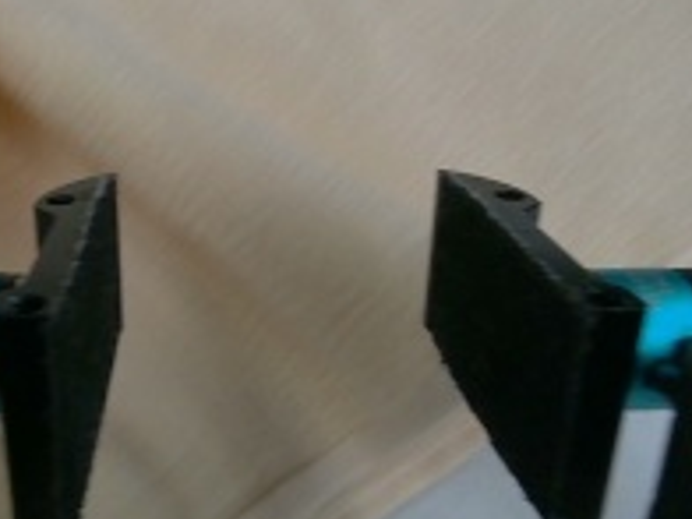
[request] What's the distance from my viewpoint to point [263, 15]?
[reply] Around 0.202 m.
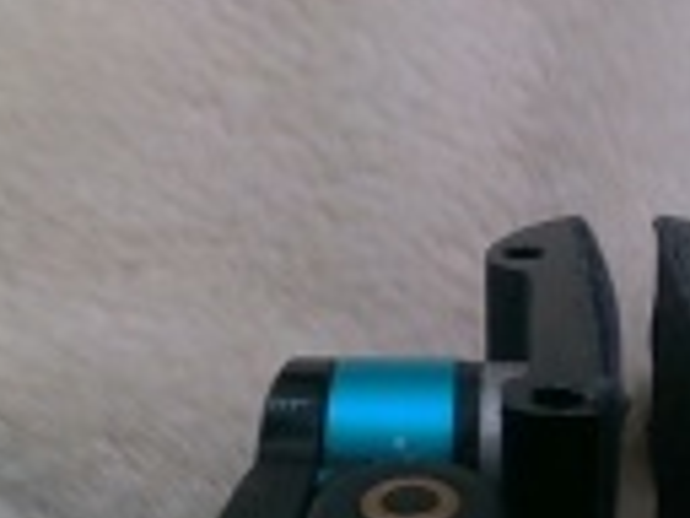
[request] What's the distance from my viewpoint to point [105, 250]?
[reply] Around 0.136 m.
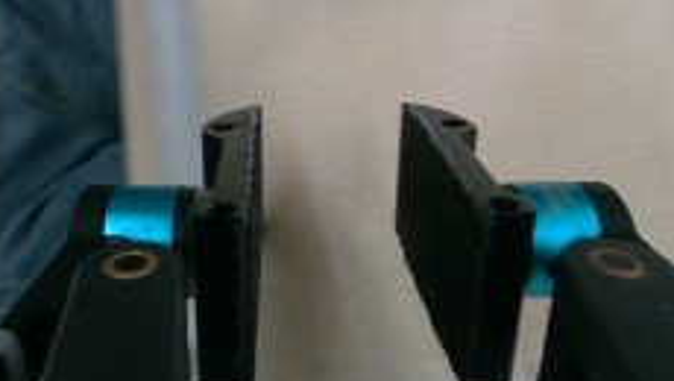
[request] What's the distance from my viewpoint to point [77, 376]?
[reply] Around 0.053 m.
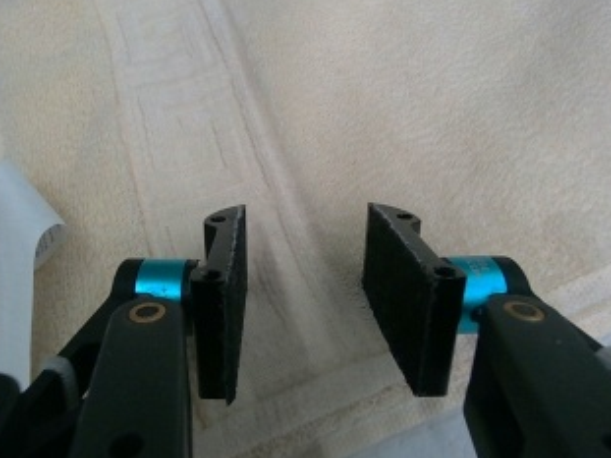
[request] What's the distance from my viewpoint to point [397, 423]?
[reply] Around 0.113 m.
